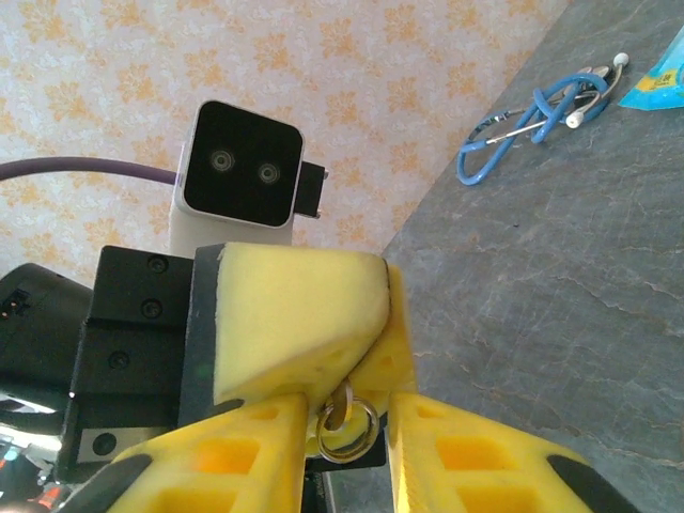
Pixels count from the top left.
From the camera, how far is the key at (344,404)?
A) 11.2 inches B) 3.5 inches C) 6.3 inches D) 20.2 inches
B)
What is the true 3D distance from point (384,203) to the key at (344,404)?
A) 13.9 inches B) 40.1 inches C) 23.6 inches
C)
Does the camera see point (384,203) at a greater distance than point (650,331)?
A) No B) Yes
B)
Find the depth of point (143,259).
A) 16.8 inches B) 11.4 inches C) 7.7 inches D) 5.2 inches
D)
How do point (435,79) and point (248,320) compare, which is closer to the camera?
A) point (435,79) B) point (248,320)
B)
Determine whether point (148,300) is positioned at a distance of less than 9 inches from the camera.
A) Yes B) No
A)
